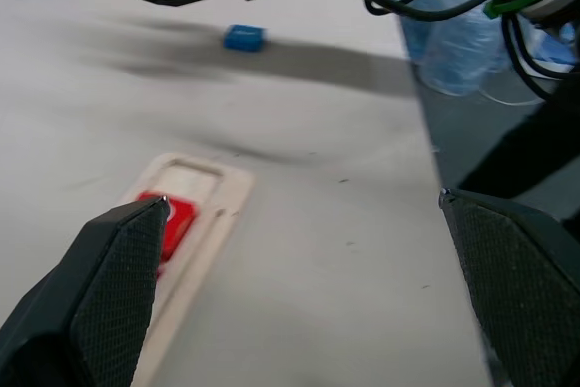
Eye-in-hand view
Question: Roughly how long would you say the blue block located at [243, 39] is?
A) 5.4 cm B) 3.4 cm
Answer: B)

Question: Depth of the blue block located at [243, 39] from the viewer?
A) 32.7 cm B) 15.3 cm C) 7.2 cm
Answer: A)

